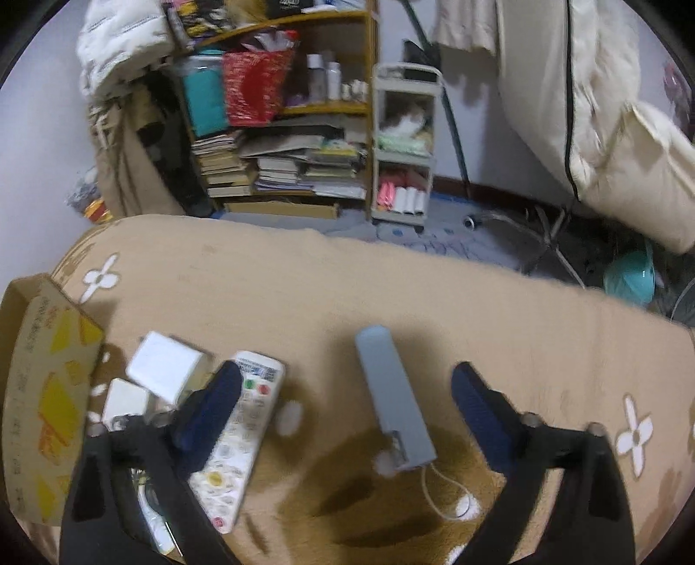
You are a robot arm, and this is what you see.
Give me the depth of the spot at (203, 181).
Estimated at 92.8 cm.
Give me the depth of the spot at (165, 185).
Estimated at 85.3 cm.
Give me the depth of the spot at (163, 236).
Estimated at 31.8 cm.
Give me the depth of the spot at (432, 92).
Estimated at 54.8 cm.
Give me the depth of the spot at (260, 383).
Estimated at 18.1 cm.
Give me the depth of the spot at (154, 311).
Estimated at 23.7 cm.
